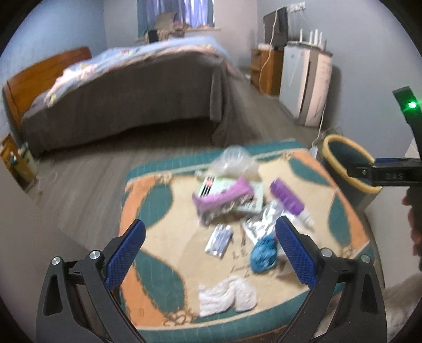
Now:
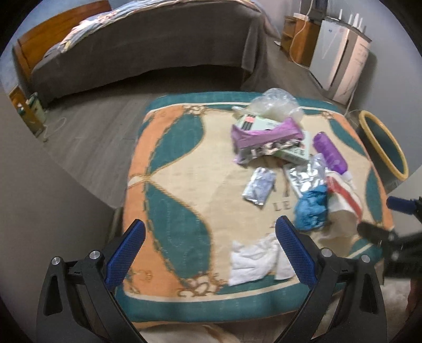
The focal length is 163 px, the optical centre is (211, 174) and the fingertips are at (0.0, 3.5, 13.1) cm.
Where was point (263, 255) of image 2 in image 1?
[223, 294]
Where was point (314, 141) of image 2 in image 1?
[271, 188]
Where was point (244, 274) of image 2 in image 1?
[211, 308]
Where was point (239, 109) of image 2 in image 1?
[200, 174]
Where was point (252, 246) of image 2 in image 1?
[214, 287]
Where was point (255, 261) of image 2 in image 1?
[218, 298]
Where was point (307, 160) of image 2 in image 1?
[259, 211]
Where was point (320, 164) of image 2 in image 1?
[275, 210]
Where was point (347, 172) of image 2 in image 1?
[304, 211]
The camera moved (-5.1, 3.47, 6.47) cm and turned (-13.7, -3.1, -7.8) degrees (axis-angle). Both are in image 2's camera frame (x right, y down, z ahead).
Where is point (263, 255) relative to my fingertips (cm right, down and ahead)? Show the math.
Same point in image 1: (223, 294)
Lens distortion: too large to triangulate
Estimated depth: about 16.3 cm
Right of the camera: about 6.0 cm
Down from the camera: about 9.3 cm
From the fingertips = (right, down, depth) - fingertips = (6.0, 9.3, 16.3) - (0.0, 3.5, 13.1) = (6.0, 5.8, 3.2) cm
Would the fingertips close on that exact spot? no
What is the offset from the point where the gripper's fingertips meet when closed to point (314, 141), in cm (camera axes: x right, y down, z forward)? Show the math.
Same point in image 1: (271, 188)
Lens distortion: too large to triangulate
Estimated depth: about 26.1 cm
Right of the camera: about 19.7 cm
Down from the camera: about -6.2 cm
From the fingertips = (right, down, depth) - fingertips = (19.7, -6.2, 26.1) - (0.0, 3.5, 13.1) = (19.7, -9.7, 13.0) cm
Would the fingertips close on that exact spot? no
